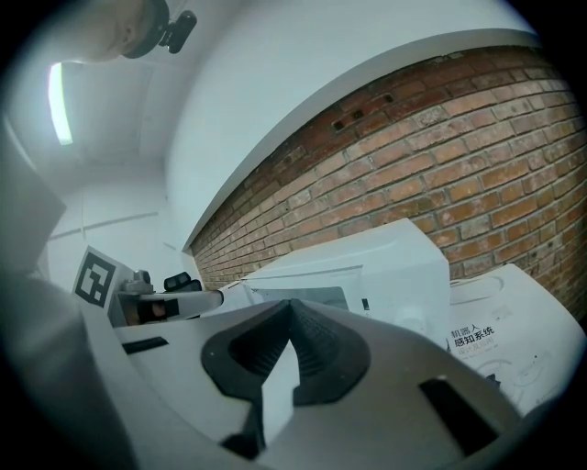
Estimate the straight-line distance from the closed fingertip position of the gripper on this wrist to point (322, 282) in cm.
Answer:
13.4

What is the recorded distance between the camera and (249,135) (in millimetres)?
446

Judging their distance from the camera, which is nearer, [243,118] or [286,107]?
[286,107]

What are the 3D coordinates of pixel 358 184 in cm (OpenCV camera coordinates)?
(21.1, -16.1, 41.6)

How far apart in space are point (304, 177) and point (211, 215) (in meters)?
0.807

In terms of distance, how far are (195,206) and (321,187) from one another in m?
0.907

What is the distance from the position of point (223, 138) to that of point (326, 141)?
47.3 centimetres

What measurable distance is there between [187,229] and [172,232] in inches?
32.08

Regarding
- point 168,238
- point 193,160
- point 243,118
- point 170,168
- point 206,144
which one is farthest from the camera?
point 168,238

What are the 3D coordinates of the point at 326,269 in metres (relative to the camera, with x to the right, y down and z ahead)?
(0.055, 0.058, 0.221)

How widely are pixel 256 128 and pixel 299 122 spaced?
155mm

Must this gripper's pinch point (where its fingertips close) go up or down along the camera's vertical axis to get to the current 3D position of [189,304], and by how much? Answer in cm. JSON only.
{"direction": "down", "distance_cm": 4.5}

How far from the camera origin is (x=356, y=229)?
45.0cm

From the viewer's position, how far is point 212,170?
0.645 m

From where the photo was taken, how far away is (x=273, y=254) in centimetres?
72.4

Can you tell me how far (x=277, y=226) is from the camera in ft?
2.184

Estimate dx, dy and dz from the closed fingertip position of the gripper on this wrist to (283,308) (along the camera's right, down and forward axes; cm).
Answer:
(0.0, 0.3, -1.0)

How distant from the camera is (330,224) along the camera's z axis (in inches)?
19.84

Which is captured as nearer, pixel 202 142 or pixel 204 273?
pixel 202 142

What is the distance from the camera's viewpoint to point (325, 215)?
1.672 feet

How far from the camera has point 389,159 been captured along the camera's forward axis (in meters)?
0.339

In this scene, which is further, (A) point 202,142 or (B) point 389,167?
(A) point 202,142

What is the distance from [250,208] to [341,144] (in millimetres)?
558

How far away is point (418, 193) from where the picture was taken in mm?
314

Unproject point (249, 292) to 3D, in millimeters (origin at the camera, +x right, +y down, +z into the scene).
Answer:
(-130, 170, 378)

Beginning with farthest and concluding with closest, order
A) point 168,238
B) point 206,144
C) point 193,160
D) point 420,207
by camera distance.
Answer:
point 168,238 → point 193,160 → point 206,144 → point 420,207

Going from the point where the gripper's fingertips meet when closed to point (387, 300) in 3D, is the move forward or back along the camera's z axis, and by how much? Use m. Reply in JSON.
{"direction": "forward", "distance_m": 0.033}
